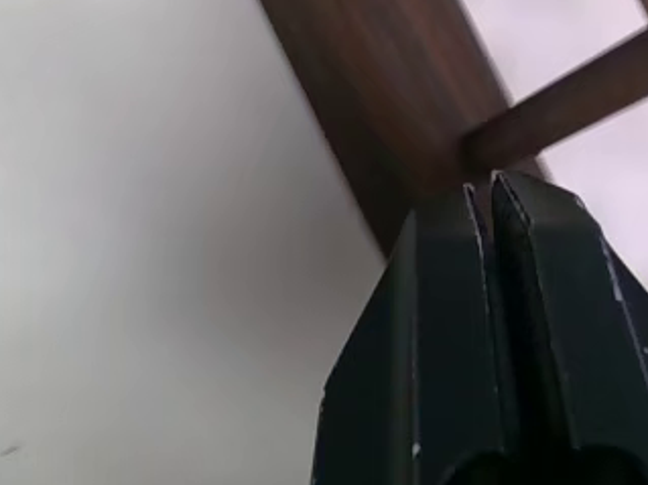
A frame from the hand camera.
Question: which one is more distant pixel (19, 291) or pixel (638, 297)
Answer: Pixel (19, 291), I'd say.

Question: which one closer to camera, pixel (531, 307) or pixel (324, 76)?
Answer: Should be pixel (531, 307).

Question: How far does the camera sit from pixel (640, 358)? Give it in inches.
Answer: About 2.5 inches from the camera.

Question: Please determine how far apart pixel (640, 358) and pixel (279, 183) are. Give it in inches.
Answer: 3.5 inches or so.

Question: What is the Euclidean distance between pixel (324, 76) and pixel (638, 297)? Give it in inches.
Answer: Around 3.3 inches, point to point.

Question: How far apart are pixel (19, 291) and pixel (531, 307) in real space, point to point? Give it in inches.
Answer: Around 3.3 inches.

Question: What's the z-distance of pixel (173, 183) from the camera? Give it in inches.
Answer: Around 5.3 inches.

